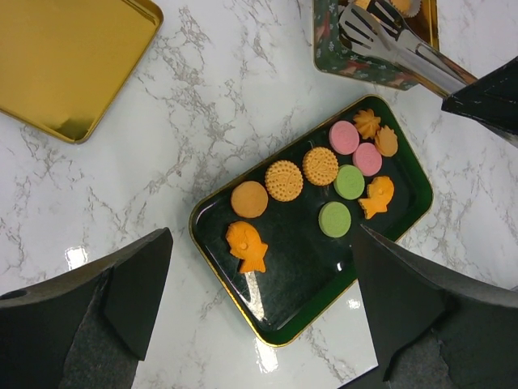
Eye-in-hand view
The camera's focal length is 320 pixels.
Could you tell me how far to the left or right the orange fish at (247, 247) is from the fingers?
=> 1.6 cm to the left.
Could you tell me how far to the left or right the dark tray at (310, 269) is from the fingers?
=> 5.8 cm to the right.
Could you tell me how far to the left or right the orange cookie at (320, 162) is from the fingers?
=> 7.2 cm to the right.
would 10 cm of forward travel leave the gripper short of the orange cookie at (320, 162)
True or false?
=> True.
Is the gripper going to be short of the orange fish at (247, 247) even after moving 20 cm in the direction it points? True or false?
=> False.
